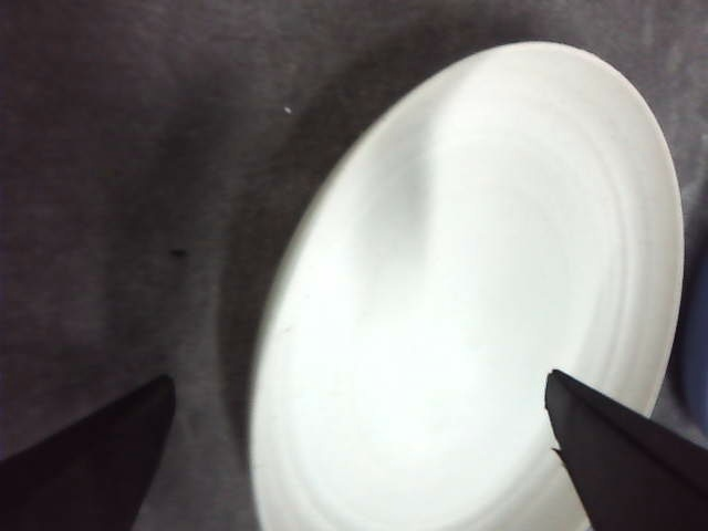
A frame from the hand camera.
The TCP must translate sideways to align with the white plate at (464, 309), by 3.6 centimeters right.
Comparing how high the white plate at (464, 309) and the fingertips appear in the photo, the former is higher.
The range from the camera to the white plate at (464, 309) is 18.4 centimeters.
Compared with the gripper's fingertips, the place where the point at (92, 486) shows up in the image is lower.
